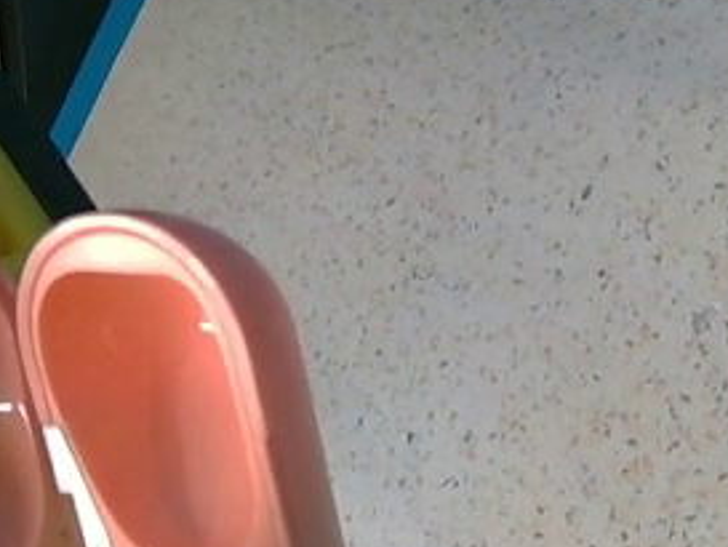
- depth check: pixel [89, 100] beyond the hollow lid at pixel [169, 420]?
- Yep.
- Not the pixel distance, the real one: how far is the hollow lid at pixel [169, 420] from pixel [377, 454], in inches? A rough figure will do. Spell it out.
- Twelve inches.
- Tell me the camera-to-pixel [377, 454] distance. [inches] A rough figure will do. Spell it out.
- Fifteen inches.
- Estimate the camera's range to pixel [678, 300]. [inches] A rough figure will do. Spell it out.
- Twelve inches.
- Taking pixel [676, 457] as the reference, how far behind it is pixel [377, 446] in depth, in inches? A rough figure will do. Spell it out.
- Three inches.
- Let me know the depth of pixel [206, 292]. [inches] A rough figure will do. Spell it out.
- Three inches.
